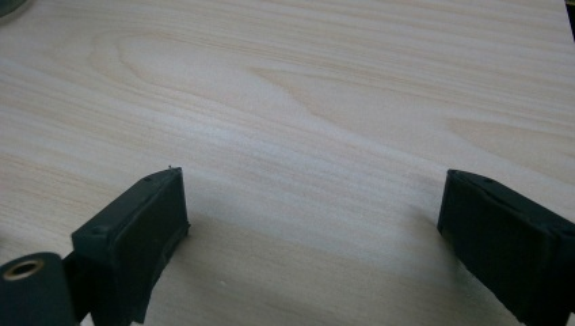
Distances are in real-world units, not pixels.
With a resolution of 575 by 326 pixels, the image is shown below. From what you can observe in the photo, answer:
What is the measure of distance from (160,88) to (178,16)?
5.0 centimetres

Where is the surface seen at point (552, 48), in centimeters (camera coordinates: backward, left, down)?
(-14.1, -12.8, -5.5)

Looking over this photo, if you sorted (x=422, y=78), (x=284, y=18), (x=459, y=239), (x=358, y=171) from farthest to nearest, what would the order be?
(x=284, y=18) → (x=422, y=78) → (x=358, y=171) → (x=459, y=239)

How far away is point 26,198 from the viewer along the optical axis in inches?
4.15

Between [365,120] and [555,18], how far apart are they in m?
0.124

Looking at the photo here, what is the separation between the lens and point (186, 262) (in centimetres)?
9.5

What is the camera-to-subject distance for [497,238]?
68 mm

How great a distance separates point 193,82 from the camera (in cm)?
13.2

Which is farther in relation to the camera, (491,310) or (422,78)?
(422,78)

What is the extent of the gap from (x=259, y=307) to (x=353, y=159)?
0.061 m

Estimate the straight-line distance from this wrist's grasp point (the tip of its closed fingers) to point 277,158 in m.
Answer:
0.015

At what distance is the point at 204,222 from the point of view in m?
0.101

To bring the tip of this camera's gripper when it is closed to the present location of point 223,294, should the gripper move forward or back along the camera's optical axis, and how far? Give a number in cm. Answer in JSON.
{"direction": "back", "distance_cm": 2.2}

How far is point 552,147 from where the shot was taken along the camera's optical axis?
0.376 feet

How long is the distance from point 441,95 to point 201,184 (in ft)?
0.351

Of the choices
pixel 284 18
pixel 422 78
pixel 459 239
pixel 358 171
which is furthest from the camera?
pixel 284 18

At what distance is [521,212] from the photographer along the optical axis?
64mm

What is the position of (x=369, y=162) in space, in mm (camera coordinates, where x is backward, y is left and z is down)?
(-112, -31, 0)

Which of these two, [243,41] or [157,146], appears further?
[243,41]

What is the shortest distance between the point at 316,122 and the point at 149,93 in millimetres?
74

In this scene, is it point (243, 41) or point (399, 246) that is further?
point (243, 41)

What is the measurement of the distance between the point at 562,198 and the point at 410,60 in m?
0.080

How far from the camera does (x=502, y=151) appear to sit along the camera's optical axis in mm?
114

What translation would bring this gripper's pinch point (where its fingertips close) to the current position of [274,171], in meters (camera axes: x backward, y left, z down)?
(0.002, 0.013, -0.003)

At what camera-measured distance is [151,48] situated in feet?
0.468

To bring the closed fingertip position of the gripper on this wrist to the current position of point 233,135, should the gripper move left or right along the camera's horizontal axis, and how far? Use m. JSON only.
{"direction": "left", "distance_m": 0.030}

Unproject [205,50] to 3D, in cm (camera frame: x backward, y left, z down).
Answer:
(-14.1, 3.9, -5.4)
